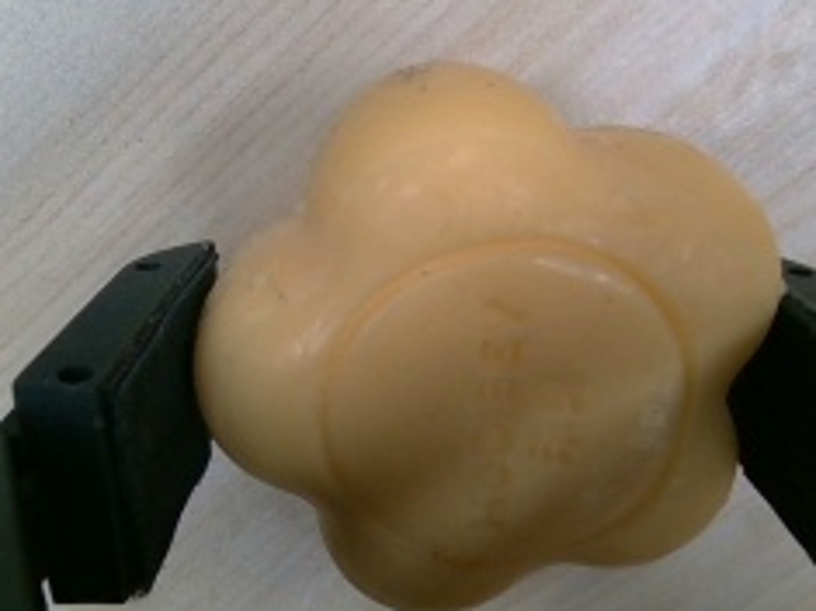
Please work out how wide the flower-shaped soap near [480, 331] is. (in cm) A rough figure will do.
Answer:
6 centimetres
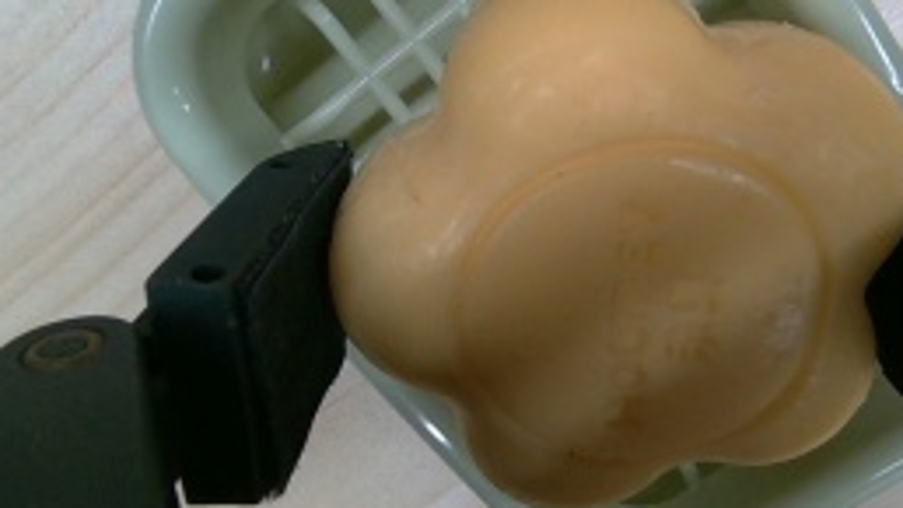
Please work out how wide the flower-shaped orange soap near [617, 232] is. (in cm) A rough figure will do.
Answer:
6 centimetres
